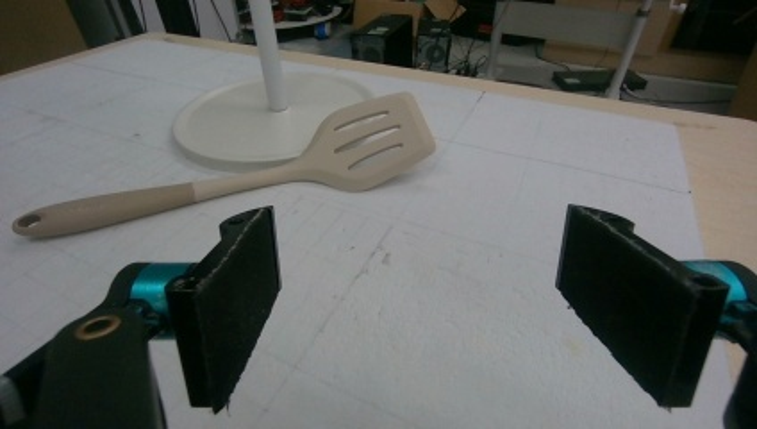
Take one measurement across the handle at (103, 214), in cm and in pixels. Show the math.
Real span ≈ 2.4 cm
Endpoints: (100, 195), (106, 227)
Span in the image = √((106 − 100)² + (227 − 195)²) = 33 px
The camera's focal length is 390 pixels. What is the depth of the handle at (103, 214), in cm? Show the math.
Distance from the camera = focal length × real span / span in the image = 390 × 2.4 / 33 = 28.4 cm
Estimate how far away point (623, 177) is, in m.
0.319
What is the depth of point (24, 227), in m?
0.265
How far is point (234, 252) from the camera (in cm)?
7.7
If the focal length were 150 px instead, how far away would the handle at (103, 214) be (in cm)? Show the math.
Distance from the camera = focal length × real span / span in the image = 150 × 2.4 / 33 = 10.9 cm
